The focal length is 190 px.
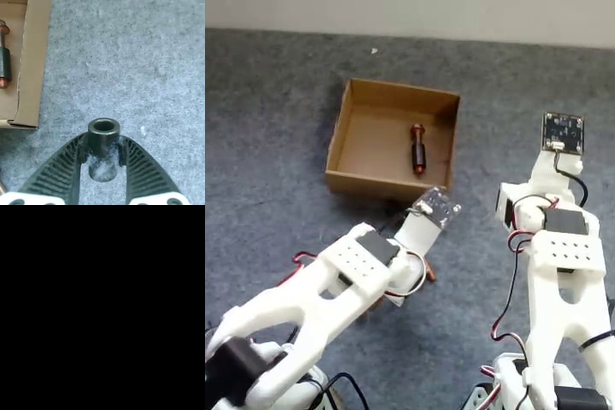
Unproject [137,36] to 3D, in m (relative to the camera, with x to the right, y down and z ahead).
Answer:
(0.039, -0.075, 0.217)

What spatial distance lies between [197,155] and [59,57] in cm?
17.9

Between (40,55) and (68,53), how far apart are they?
3.1 cm

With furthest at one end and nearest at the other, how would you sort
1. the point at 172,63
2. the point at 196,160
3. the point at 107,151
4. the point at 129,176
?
the point at 172,63
the point at 196,160
the point at 107,151
the point at 129,176

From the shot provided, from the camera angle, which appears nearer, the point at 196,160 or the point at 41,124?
the point at 196,160

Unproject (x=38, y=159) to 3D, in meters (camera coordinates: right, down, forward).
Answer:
(-0.066, 0.058, 0.202)

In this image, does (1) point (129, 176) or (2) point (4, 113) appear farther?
(2) point (4, 113)

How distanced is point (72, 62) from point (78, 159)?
0.138 metres

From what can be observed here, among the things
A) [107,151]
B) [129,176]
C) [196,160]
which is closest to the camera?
[129,176]

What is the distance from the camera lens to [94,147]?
0.113 m

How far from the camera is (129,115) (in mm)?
201

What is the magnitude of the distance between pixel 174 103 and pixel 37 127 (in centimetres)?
14.7

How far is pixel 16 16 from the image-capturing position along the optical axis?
9.24 inches

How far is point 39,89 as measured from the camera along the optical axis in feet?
0.670

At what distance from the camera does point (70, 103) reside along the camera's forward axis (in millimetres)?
210

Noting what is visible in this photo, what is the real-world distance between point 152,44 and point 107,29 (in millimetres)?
54

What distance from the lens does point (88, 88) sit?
211mm

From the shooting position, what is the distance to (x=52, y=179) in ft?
0.287

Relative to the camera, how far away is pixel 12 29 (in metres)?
0.232

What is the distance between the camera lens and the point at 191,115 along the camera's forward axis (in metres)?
0.194

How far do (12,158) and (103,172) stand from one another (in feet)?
0.423

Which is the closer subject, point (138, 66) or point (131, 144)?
point (131, 144)

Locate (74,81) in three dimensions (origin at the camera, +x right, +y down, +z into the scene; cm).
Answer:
(-3.1, -2.3, 21.4)
